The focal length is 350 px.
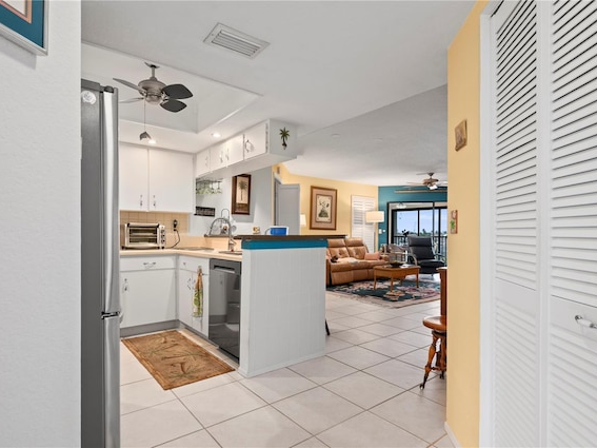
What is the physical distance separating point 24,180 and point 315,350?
293 centimetres

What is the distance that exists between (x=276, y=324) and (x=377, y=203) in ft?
28.8

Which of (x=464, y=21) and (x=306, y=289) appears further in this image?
(x=306, y=289)

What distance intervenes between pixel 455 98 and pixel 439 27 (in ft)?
1.35

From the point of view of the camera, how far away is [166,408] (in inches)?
92.6

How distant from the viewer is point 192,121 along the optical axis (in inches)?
161

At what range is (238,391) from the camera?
8.52ft

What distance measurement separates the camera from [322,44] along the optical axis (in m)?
2.30

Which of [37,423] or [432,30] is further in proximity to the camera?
[432,30]

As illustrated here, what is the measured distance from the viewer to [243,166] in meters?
4.37

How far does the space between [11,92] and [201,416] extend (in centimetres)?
213

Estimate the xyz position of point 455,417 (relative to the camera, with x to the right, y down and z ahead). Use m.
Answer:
(0.88, 1.09, 1.99)

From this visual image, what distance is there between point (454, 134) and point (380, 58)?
0.80m

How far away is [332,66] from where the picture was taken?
260 cm

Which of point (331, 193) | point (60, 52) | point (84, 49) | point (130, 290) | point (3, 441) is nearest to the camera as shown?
point (3, 441)

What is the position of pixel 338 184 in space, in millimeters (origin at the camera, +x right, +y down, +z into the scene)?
(1135, -1106, 10056)

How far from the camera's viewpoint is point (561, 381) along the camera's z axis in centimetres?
110

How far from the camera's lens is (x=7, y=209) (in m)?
0.72

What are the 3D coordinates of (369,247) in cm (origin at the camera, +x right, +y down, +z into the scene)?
(218, 72, 1096)

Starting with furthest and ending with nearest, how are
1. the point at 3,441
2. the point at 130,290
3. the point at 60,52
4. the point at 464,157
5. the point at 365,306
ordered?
the point at 365,306 → the point at 130,290 → the point at 464,157 → the point at 60,52 → the point at 3,441

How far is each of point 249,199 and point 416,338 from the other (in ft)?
10.9

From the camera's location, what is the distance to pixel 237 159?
4182 millimetres

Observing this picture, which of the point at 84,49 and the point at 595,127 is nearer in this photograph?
the point at 595,127
